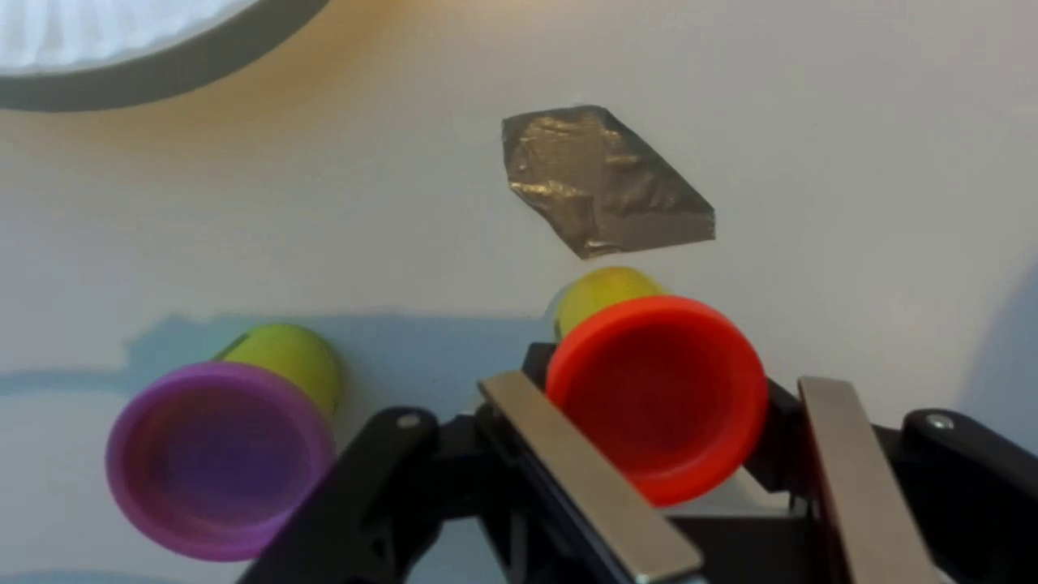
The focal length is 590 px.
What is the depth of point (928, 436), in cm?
10.5
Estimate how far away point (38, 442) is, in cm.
18.9
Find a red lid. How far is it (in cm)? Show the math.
Pixel: (662, 397)
Endpoints: (595, 315), (741, 464)
Size in pixels = sqrt((741 - 595)^2 + (464 - 315)^2) = 209 px
Real size: about 4.6 cm
Depth = focal length * real size / size in pixels = 590 * 4.6 / 209 = 13.0 cm
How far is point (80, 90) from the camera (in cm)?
15.9
